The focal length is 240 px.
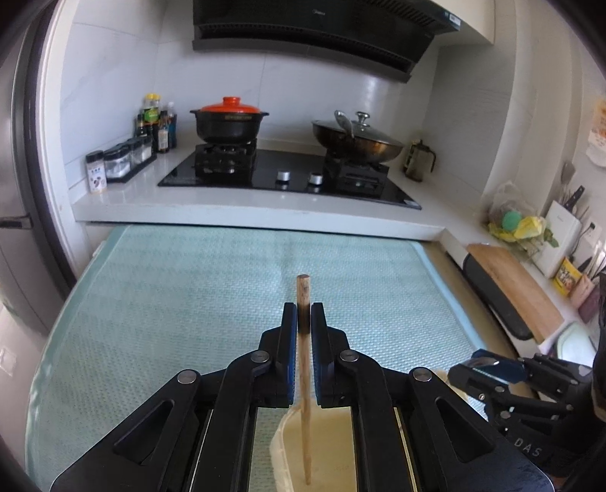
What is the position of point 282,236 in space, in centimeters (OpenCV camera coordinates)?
(-4.3, -2.1, 50.7)

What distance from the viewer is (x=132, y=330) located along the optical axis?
0.261 m

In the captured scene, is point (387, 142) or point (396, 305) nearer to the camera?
point (396, 305)

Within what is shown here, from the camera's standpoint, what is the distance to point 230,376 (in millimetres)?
65

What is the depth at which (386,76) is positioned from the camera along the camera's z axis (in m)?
0.805

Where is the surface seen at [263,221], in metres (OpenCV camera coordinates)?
(-0.086, -0.053, 0.505)

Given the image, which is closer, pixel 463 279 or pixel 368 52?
pixel 463 279

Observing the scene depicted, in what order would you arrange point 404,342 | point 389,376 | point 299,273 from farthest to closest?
1. point 299,273
2. point 404,342
3. point 389,376

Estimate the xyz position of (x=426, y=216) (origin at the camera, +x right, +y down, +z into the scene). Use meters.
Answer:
(0.364, -0.088, 0.625)

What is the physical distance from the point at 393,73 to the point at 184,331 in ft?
3.565

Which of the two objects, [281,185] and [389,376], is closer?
[389,376]

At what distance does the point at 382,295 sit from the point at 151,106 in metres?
0.998

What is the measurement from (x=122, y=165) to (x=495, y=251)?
3.493 feet

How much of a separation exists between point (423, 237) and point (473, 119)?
1.847 ft

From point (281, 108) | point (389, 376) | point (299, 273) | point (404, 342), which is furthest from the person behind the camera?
point (281, 108)

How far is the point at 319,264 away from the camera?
1.502 feet

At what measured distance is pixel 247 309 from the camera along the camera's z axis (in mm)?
343

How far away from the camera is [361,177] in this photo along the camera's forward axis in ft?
2.367

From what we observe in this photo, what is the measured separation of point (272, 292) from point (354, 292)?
148 millimetres

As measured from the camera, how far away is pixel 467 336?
0.351 meters

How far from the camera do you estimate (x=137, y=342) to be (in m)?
0.248

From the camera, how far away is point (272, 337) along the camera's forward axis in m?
0.093
